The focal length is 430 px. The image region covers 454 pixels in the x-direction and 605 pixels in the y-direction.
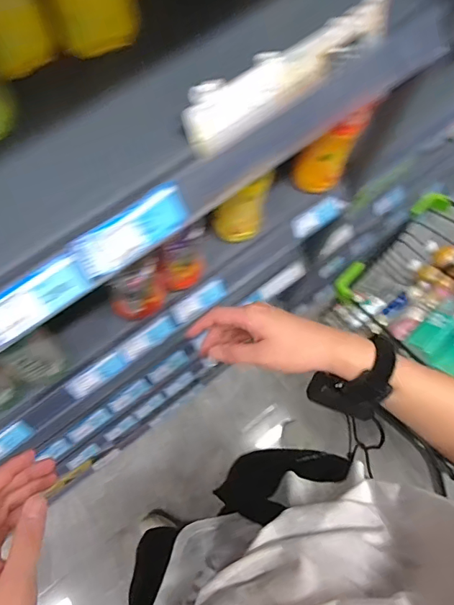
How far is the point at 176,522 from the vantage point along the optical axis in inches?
53.19

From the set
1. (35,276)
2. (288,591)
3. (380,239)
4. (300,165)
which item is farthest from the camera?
(380,239)

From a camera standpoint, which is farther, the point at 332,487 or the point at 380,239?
the point at 380,239

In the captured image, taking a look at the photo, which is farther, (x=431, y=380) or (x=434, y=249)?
(x=434, y=249)

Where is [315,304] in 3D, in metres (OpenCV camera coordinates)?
(0.308, 0.009, 1.538)

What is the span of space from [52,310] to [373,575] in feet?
1.110

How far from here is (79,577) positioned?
130.9cm

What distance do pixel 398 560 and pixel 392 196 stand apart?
778 mm

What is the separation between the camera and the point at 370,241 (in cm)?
123.5

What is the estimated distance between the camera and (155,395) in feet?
3.450

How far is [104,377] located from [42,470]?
0.216 metres

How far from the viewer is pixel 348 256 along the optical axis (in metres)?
1.215

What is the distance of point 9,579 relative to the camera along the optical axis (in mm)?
294

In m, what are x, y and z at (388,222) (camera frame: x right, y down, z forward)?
(0.441, -0.216, 1.224)

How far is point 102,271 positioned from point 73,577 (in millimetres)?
1377

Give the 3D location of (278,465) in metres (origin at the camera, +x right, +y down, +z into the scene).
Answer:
(0.079, 0.253, 0.660)

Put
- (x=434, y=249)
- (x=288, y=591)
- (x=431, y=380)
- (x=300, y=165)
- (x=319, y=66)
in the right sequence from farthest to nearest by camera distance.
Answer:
(x=434, y=249) > (x=300, y=165) > (x=431, y=380) > (x=319, y=66) > (x=288, y=591)

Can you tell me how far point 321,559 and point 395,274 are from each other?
3.075 ft

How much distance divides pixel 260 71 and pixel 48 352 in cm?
35.9

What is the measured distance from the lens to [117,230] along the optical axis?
12.82 inches

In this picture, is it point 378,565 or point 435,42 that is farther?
point 435,42

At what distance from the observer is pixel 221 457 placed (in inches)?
53.69

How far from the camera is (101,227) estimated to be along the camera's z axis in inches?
12.58
